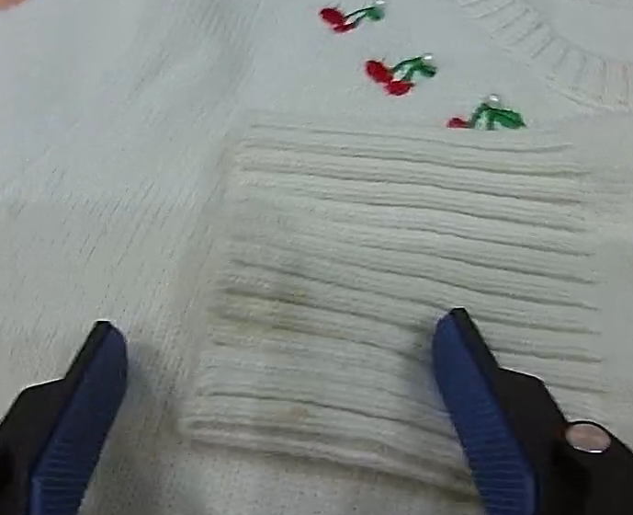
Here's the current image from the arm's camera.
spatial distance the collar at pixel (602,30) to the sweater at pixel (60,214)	19cm
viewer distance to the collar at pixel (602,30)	18cm
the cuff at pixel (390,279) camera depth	12cm
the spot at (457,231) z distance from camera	13cm
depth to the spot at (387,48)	17cm
